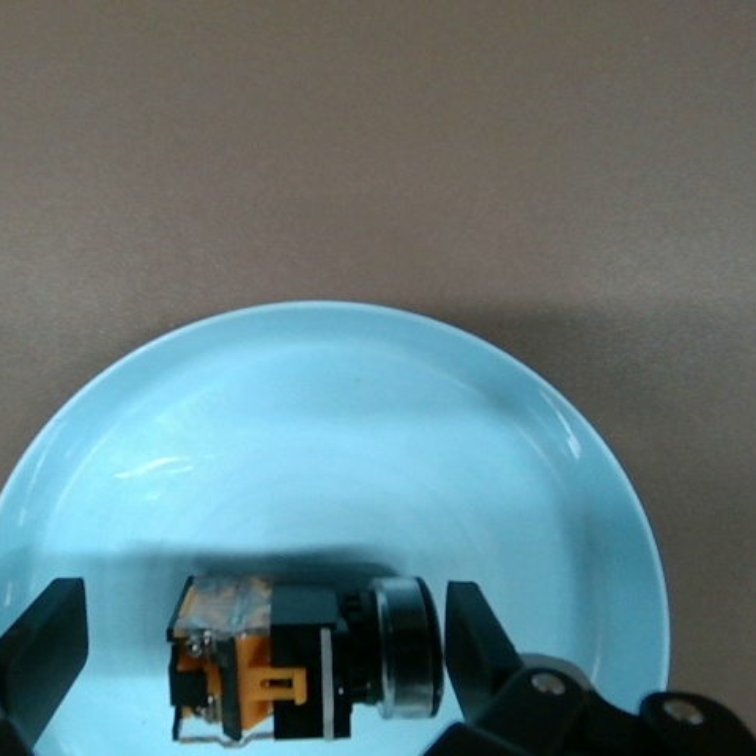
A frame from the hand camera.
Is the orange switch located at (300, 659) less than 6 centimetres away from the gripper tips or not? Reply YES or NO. YES
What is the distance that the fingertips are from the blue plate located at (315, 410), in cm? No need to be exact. 6 centimetres
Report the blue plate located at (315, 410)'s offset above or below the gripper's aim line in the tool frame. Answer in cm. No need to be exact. up: 5 centimetres
